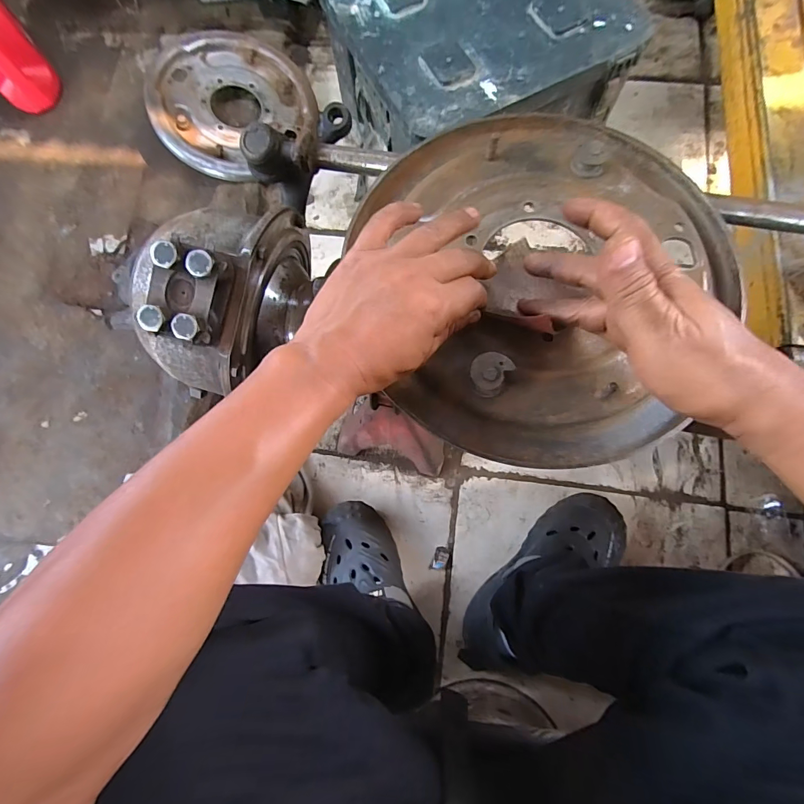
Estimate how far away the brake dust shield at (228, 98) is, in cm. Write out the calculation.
Opposite edges: (145, 106), (318, 106)
Physical span: about 33.5 cm
Apparent span = 318 - 145 = 173 px
Focal length: about 410 px
Depth = focal length * physical span / apparent span = 410 * 33.5 / 173 = 79.4 cm
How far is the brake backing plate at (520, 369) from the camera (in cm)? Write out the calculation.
Opposite edges: (344, 249), (734, 251)
Physical span: about 30.4 cm
Apparent span = sqrt((734 - 344)^2 + (251 - 249)^2) = 390 px
Depth = focal length * physical span / apparent span = 410 * 30.4 / 390 = 32.0 cm
